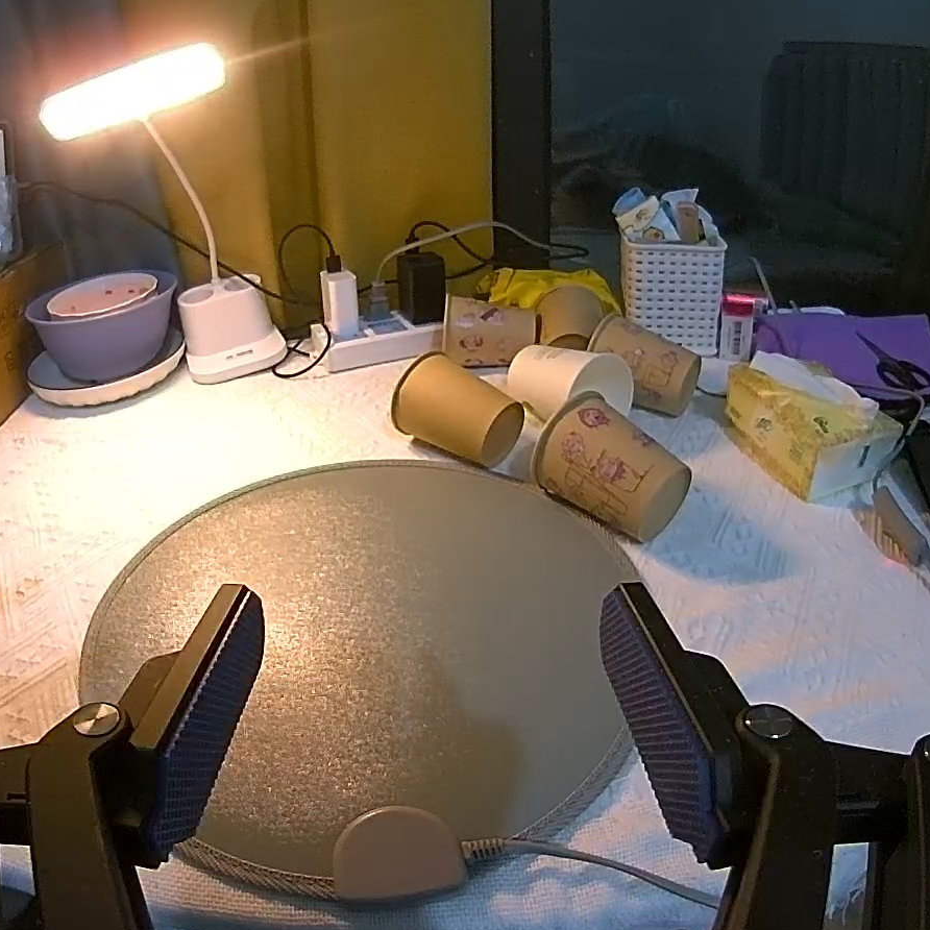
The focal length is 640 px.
* **distance camera to the white cloth:** 32.7 cm
* **camera range to the purple bowl:** 55.3 cm
* **the brown printed cup near (593, 459) len:** 9.6 cm
